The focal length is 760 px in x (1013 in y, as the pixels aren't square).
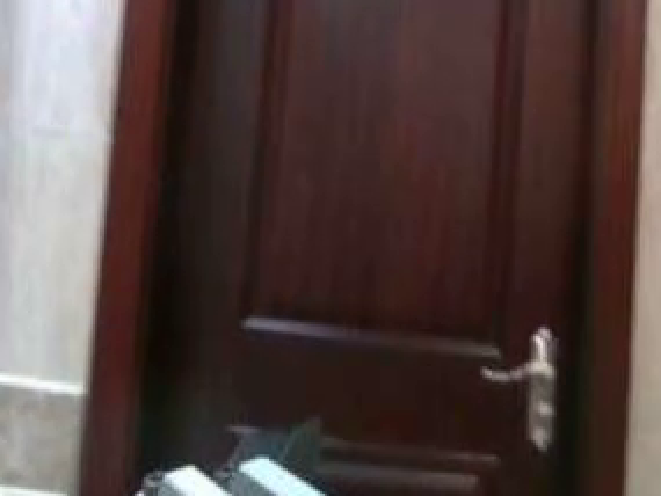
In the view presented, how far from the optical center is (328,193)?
4.190 feet

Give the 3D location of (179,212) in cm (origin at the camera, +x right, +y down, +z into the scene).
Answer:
(-23.9, -4.6, 129.9)

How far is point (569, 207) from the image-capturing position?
3.964ft

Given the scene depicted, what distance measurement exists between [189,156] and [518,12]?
0.579 m

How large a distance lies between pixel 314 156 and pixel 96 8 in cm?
37.4

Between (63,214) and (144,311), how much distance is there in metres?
0.167

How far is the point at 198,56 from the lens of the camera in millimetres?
1311

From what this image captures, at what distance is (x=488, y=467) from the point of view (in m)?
1.213

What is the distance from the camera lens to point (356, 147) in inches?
50.14

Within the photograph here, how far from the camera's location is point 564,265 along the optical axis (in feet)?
3.953

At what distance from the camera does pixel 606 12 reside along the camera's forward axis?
1.130 meters

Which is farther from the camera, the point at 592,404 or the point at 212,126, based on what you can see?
the point at 212,126

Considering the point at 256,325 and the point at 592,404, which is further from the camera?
the point at 256,325

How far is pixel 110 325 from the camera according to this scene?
119.2 cm

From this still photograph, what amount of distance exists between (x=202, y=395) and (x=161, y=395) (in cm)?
6.4

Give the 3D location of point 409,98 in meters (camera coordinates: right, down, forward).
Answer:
(0.134, -0.189, 1.263)

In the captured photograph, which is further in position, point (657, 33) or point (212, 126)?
point (212, 126)

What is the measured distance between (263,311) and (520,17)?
566 millimetres

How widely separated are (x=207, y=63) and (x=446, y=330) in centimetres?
52.0

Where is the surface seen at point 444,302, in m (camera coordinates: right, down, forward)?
(0.189, 0.067, 1.239)

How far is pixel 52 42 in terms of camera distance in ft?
4.089
